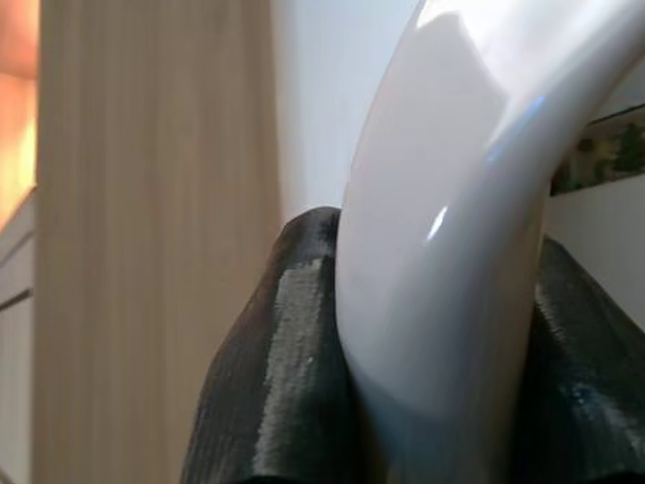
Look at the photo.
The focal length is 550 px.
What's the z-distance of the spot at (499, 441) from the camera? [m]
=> 0.061
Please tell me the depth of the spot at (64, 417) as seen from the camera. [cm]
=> 84.6
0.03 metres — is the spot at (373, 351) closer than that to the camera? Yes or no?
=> No
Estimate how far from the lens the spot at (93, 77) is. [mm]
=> 888
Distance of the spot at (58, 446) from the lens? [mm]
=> 838
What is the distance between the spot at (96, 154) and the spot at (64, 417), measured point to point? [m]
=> 0.407
